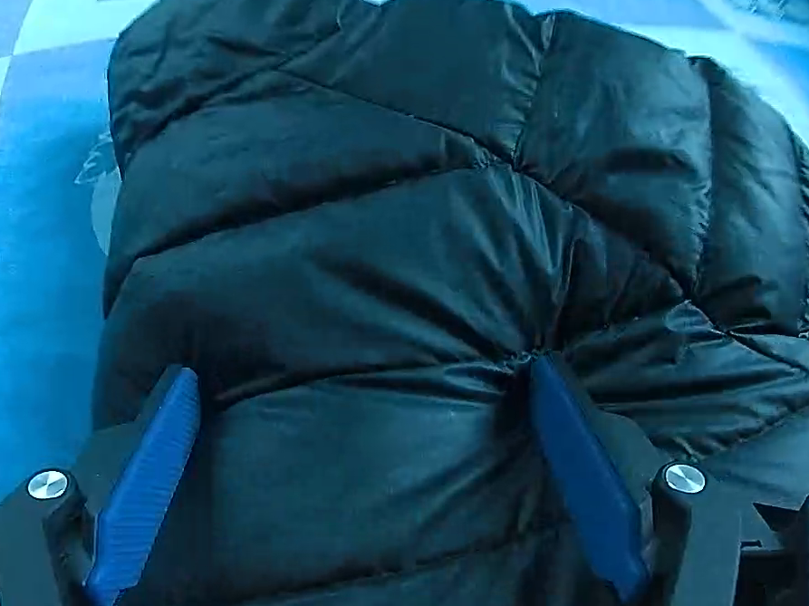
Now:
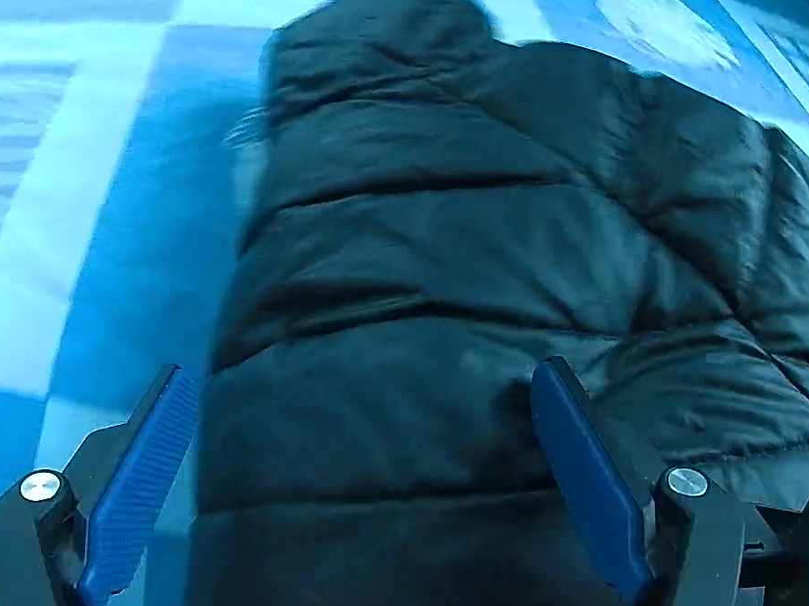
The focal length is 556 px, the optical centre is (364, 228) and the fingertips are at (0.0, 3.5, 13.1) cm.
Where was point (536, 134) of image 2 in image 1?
[419, 110]
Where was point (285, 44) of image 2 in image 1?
[124, 53]
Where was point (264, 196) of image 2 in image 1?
[121, 242]
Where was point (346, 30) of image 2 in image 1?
[186, 25]
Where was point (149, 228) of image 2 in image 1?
[14, 293]
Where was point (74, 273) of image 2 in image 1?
out of view
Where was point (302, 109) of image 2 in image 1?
[149, 130]
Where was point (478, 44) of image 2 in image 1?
[339, 12]
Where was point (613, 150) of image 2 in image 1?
[517, 112]
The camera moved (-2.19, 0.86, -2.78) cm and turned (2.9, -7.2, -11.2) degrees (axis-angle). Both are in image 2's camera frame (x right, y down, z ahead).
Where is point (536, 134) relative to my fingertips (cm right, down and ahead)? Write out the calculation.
Same point in image 1: (419, 110)
Lens distortion: too large to triangulate
Depth by eye ≈ 15.5 cm
Right of the camera ≈ 5.0 cm
Down from the camera ≈ -2.7 cm
From the fingertips = (right, down, depth) − fingertips = (5.0, -2.7, 15.5) − (0.0, 3.5, 13.1) = (5.0, -6.2, 2.4) cm
Between the fingers? no
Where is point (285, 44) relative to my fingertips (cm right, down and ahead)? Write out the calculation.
Same point in image 1: (124, 53)
Lens distortion: too large to triangulate
Depth by eye ≈ 21.5 cm
Right of the camera ≈ -3.2 cm
Down from the camera ≈ -7.4 cm
From the fingertips = (right, down, depth) − fingertips = (-3.2, -7.4, 21.5) − (0.0, 3.5, 13.1) = (-3.2, -10.9, 8.4) cm
Between the fingers? no
